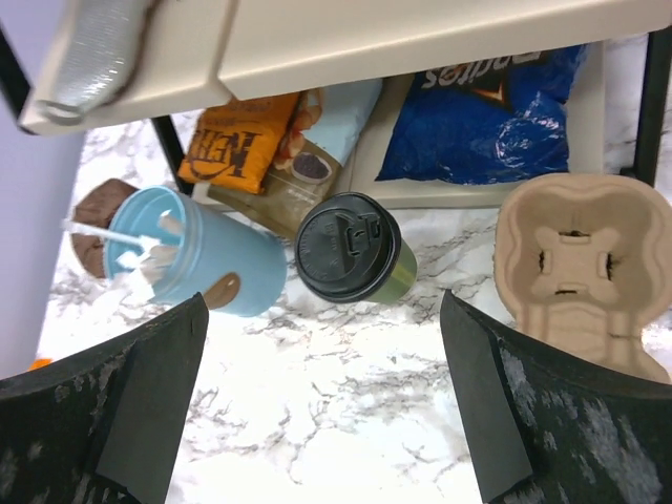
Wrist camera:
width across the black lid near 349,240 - 8.5 centimeters.
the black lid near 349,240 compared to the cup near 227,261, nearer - The black lid.
